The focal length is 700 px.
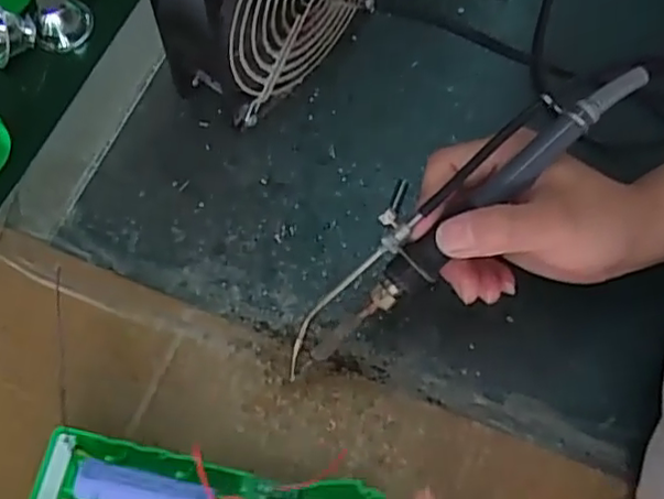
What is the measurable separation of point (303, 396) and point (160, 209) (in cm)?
13.9

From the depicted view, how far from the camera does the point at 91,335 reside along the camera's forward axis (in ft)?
1.224

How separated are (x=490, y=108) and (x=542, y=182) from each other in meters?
0.115

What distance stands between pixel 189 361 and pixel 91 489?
0.081m

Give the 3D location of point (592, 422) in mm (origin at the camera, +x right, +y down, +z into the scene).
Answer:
(126, 84, 365)

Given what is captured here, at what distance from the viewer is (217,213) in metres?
0.409

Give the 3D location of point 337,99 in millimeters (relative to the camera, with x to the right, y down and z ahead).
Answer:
(3, -94, 438)

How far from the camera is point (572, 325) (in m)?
0.380

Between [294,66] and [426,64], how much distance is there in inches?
3.33

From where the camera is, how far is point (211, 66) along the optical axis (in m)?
0.383

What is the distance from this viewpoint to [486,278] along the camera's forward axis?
0.341m

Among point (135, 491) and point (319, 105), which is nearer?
point (135, 491)

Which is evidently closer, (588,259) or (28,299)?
(588,259)

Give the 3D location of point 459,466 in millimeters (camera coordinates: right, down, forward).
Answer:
(60, 104, 352)

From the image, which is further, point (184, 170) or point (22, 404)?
point (184, 170)

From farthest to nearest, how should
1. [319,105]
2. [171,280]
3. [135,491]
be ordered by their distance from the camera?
[319,105] → [171,280] → [135,491]

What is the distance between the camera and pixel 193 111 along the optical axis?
0.429 meters

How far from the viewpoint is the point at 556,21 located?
17.48 inches

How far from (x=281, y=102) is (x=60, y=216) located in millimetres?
153

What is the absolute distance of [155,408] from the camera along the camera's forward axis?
356 millimetres

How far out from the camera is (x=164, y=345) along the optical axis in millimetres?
371

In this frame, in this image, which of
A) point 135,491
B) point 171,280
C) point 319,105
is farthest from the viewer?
point 319,105

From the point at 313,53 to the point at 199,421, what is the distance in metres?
0.226
